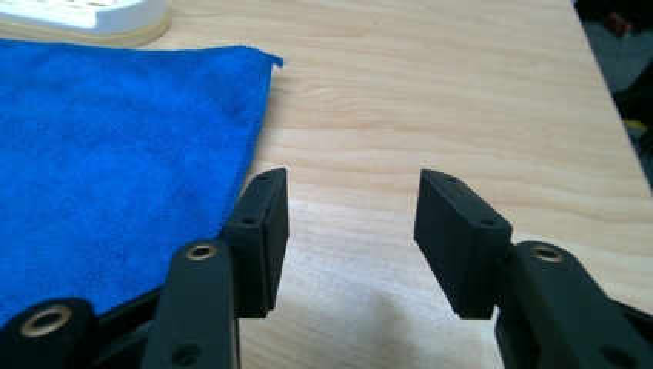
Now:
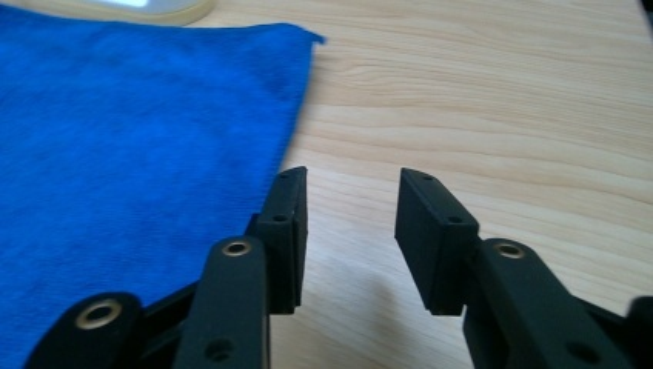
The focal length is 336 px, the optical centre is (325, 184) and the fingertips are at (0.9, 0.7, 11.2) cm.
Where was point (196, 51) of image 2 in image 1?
[149, 74]
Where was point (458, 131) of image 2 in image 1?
[417, 152]
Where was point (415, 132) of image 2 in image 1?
[375, 155]
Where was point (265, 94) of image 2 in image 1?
[222, 119]
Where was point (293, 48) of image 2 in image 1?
[251, 71]
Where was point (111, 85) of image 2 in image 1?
[56, 112]
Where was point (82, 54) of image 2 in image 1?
[24, 79]
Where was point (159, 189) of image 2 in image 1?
[107, 226]
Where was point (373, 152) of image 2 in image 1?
[334, 177]
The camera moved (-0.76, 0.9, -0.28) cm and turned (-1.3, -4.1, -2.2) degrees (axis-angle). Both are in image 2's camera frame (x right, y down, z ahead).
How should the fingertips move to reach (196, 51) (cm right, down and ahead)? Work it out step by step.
In image 1: (149, 74)
Lens distortion: small
With the camera's turn undone = (149, 74) rotated by (1.3, 4.1, 2.2) degrees = (182, 63)
Parallax in x = 182 - 196 = -14 px
Pixels from centre = 182 - 325 = -143 px
Depth = (focal length · move right - pixels from centre · move ahead) / parallax = (336 · (-0.76) - (-143) · (-0.28)) / (-14) = (-255.36 - 40.04) / (-14) = -295.4 / (-14) = 21.1 cm
Right of the camera = (x - centre x) · depth / focal length = (196 - 325) · 21.1 / 336 = -8.1 cm
Down from the camera = (y - centre y) · depth / focal length = (51 - 184) · 21.1 / 336 = -8.4 cm
Offset = (right, down, depth) - fingertips = (-8.1, -8.4, 21.1) - (0.9, 0.7, 11.2) = (-9.0, -9.1, 9.9) cm
If I closed now, would that point be between the fingertips? no
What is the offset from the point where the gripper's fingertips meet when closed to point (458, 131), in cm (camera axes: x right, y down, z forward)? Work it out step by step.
In image 1: (417, 152)
Lens distortion: small
With the camera's turn undone = (417, 152) rotated by (1.3, 4.1, 2.2) degrees = (445, 148)
Parallax in y = 148 - 131 = 17 px
Pixels from centre = 148 - 184 = -36 px
Depth = (focal length · move down - pixels from centre · move ahead) / parallax = (336 · 0.9 - (-36) · (-0.28)) / 17 = (302.4 - 10.08) / 17 = 292.32 / 17 = 17.2 cm
Right of the camera = (x - centre x) · depth / focal length = (458 - 325) · 17.2 / 336 = 6.8 cm
Down from the camera = (y - centre y) · depth / focal length = (131 - 184) · 17.2 / 336 = -2.7 cm
Offset = (right, down, depth) - fingertips = (6.8, -2.7, 17.2) - (0.9, 0.7, 11.2) = (5.9, -3.4, 6.0) cm
If I closed now, would that point be between the fingertips? no
